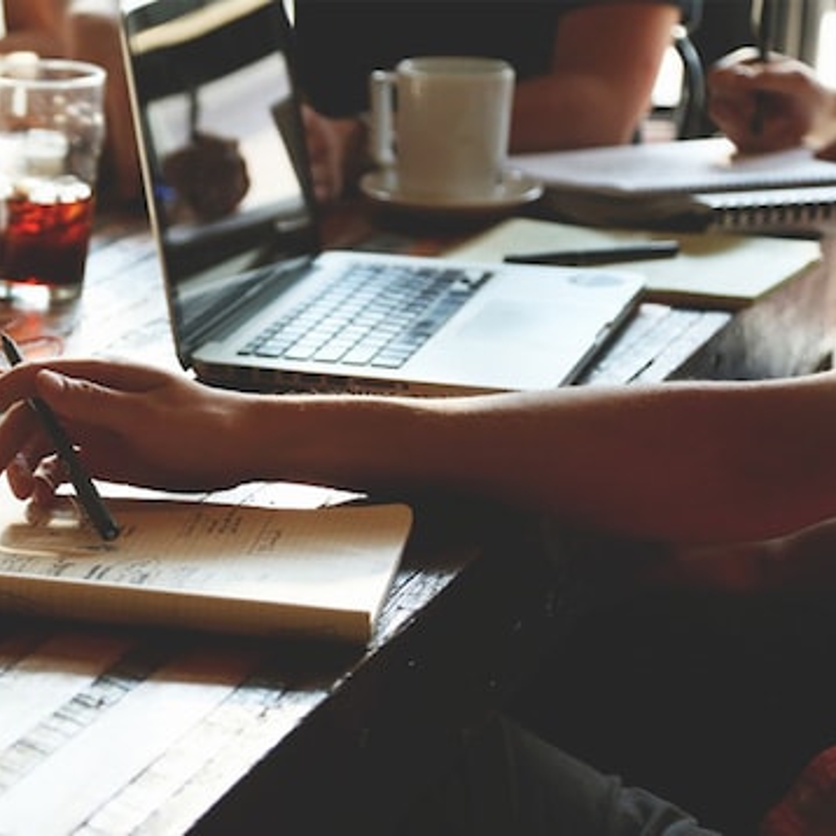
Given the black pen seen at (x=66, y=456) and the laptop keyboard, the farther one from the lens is the laptop keyboard.
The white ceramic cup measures 0.1 meters across.
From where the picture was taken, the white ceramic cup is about 1.8 meters away.
